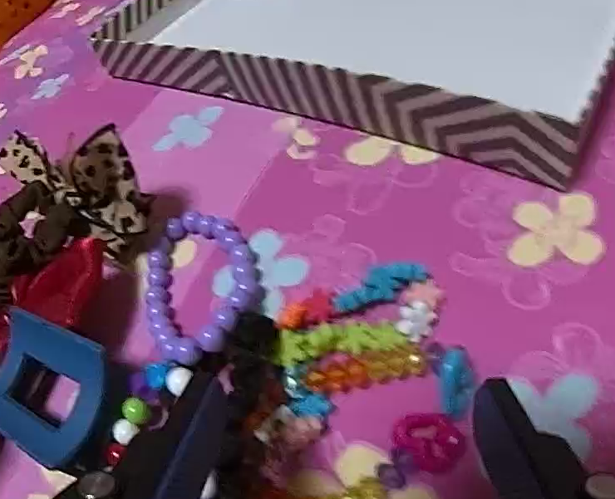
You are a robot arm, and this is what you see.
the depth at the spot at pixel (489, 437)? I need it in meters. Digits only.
0.099
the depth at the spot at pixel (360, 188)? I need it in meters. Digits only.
0.214
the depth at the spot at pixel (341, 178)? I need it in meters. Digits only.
0.220
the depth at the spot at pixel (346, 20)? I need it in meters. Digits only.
0.304
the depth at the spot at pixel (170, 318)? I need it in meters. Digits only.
0.198
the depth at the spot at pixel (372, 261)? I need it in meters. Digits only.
0.189
